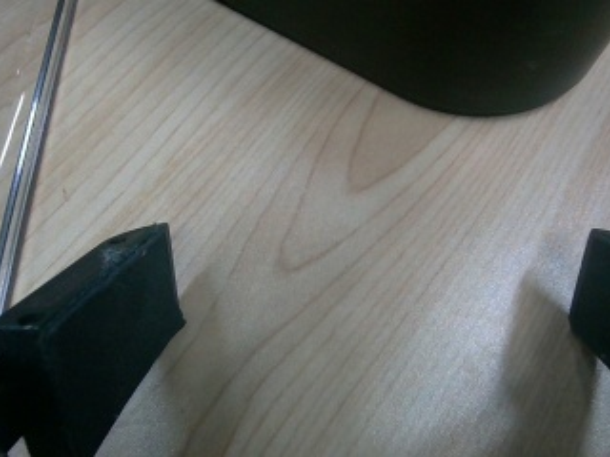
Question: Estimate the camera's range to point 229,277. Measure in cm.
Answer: 10.1 centimeters

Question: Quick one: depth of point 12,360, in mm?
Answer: 55 millimeters

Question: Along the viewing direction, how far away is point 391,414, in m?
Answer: 0.085 meters

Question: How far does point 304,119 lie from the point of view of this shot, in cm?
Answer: 12.0 centimeters

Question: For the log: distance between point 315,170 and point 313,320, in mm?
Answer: 41 millimeters

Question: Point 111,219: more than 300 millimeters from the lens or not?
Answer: No

